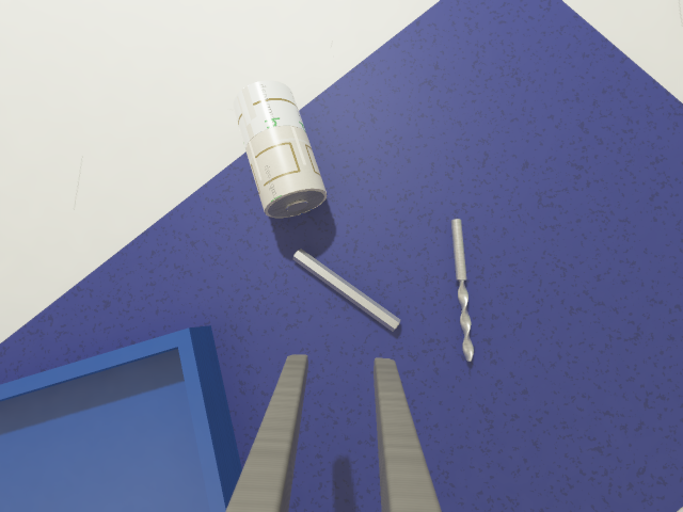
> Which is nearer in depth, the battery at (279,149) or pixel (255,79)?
the battery at (279,149)
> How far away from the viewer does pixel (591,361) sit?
16.1 cm
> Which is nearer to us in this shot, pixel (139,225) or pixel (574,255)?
pixel (574,255)
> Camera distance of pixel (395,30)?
20.0 cm
